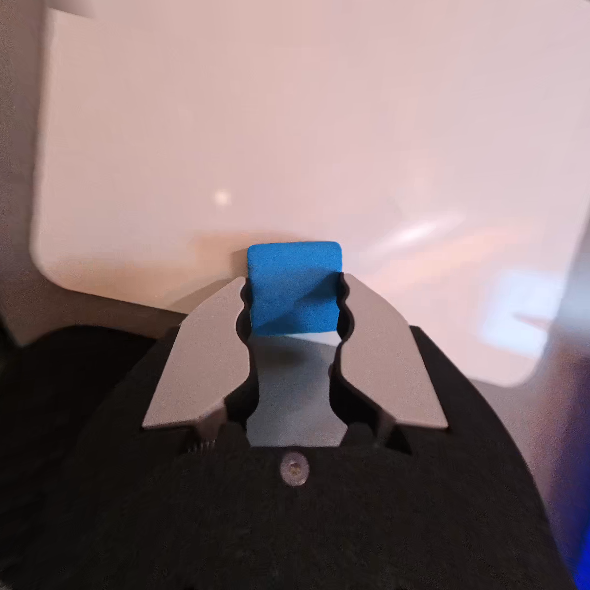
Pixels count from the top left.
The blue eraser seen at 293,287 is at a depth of 13 centimeters.
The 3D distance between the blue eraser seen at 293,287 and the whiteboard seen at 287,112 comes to 10 centimeters.
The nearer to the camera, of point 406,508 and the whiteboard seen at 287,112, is point 406,508.
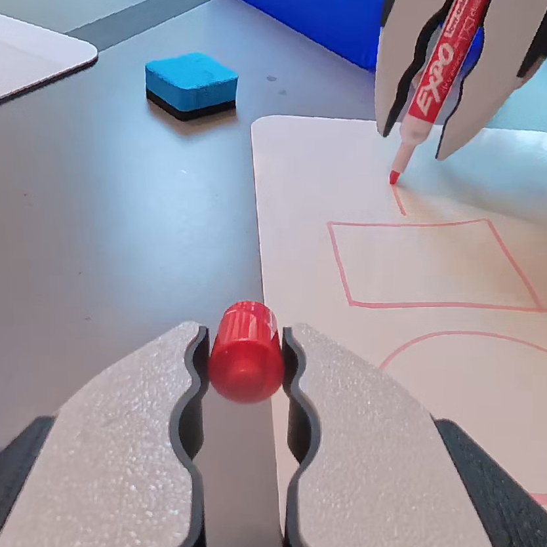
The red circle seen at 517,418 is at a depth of 21 centimeters.
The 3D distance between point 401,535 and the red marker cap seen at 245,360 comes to 6 centimeters.
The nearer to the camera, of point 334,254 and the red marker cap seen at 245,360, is the red marker cap seen at 245,360.
